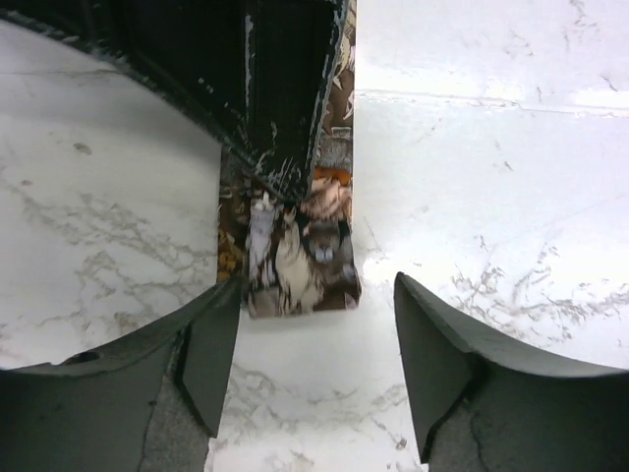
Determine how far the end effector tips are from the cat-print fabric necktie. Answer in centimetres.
1.8

